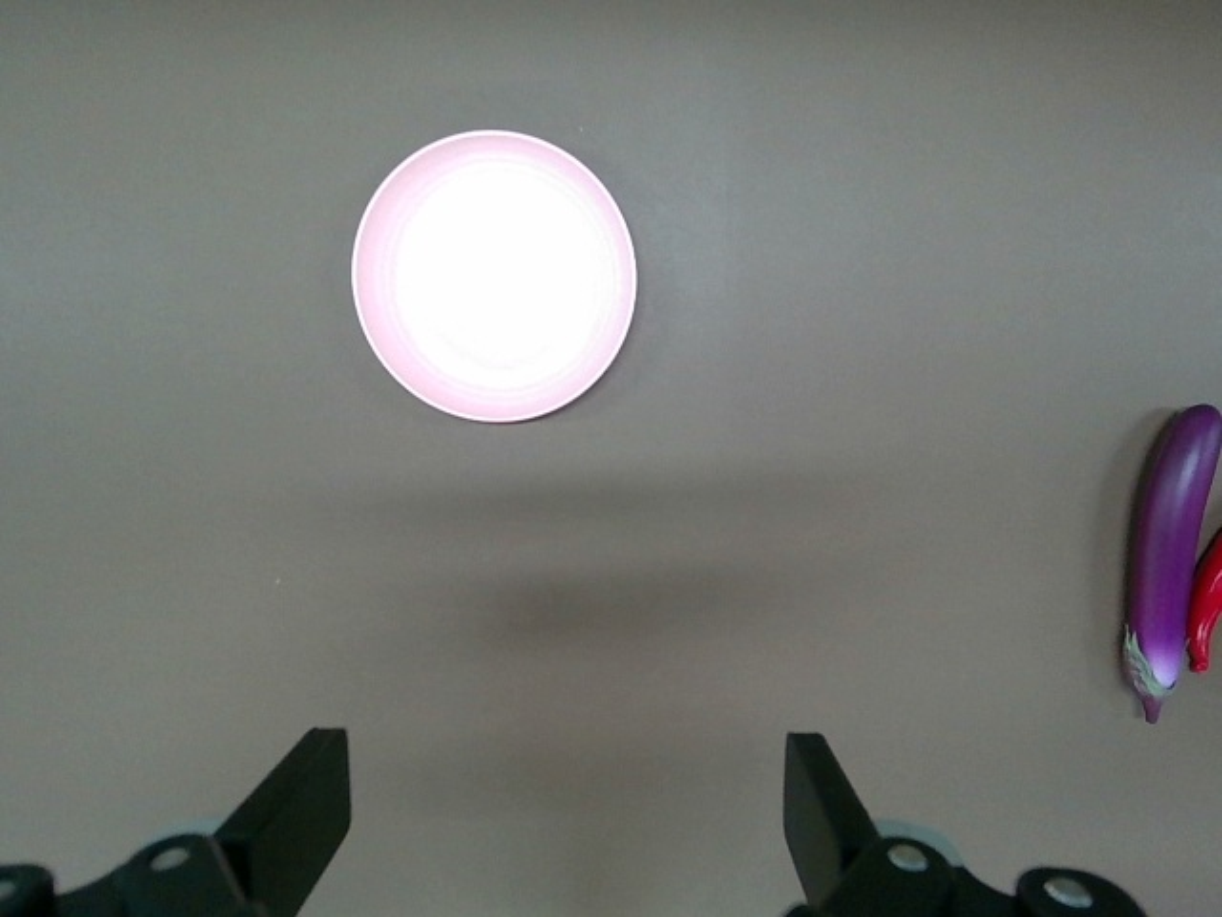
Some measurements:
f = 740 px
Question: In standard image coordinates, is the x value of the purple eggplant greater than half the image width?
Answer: yes

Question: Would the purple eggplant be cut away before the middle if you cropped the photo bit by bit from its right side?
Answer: yes

